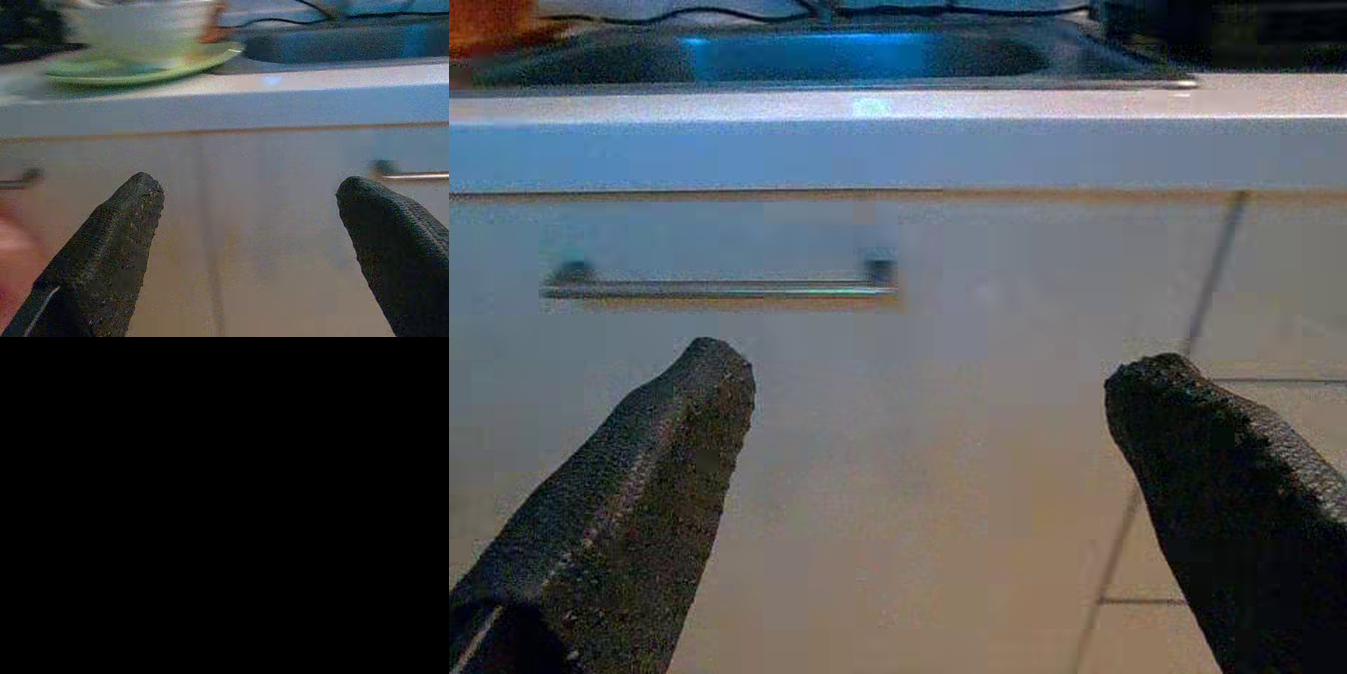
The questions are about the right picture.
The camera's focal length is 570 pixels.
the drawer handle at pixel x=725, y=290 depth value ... 330mm
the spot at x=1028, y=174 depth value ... 293mm
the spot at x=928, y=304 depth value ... 345mm
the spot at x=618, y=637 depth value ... 61mm
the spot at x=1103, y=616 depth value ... 529mm
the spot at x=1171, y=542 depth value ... 86mm
